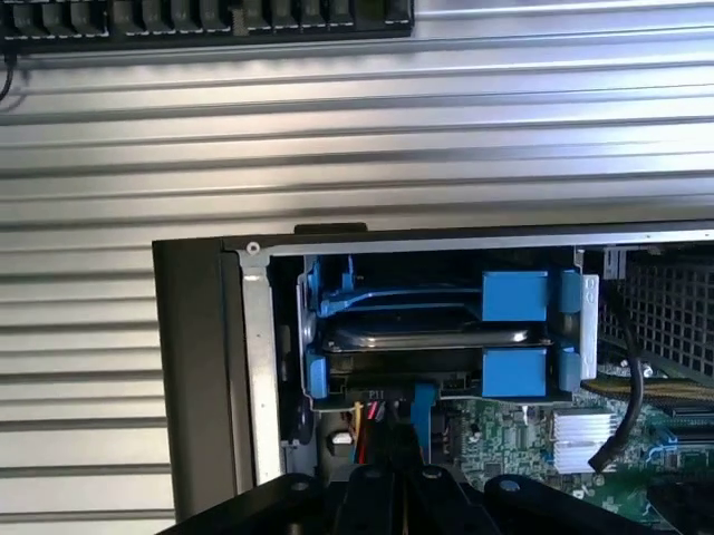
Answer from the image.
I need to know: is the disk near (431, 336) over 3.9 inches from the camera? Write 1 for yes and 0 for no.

1

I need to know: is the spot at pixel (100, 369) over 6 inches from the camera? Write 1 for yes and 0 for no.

1

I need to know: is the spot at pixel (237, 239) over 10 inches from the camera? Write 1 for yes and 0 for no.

0

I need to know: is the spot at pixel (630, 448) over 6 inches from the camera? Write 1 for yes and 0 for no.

1

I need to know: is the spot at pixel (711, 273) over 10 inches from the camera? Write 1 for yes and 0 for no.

0

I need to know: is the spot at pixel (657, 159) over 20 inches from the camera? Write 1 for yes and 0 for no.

0

